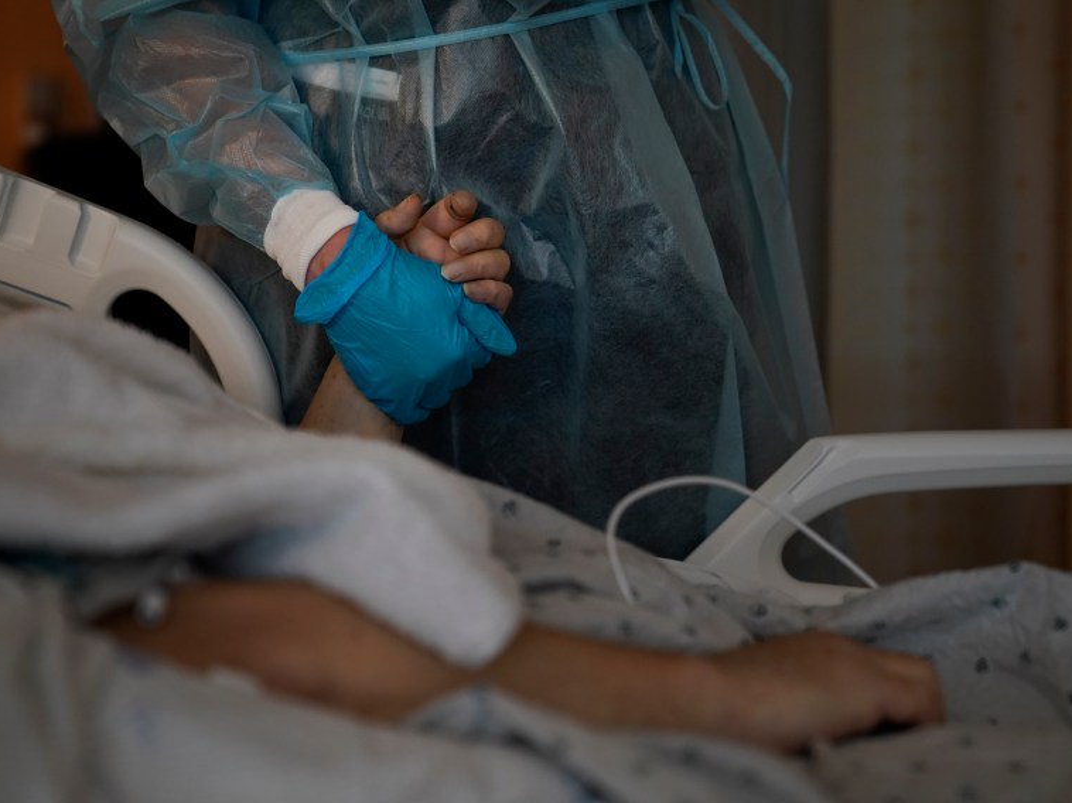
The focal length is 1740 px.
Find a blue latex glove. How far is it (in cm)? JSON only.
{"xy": [400, 324], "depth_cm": 117.4}
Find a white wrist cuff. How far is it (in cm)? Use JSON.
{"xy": [303, 229], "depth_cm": 117.4}
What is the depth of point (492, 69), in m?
1.24
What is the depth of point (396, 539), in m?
0.84
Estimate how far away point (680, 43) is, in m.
1.33
